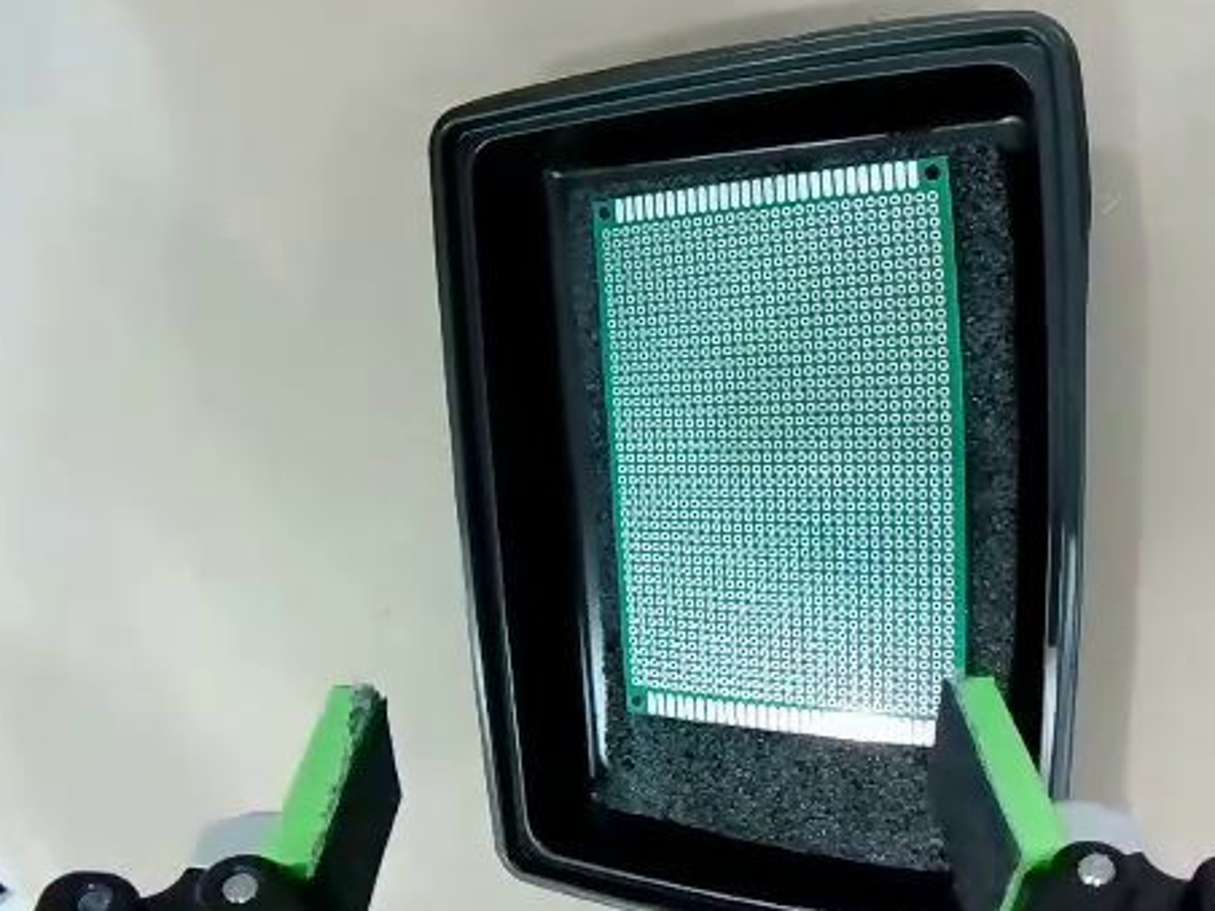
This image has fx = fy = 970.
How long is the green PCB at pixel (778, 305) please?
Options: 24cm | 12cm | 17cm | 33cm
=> 12cm
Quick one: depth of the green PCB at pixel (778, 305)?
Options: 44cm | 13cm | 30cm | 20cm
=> 20cm
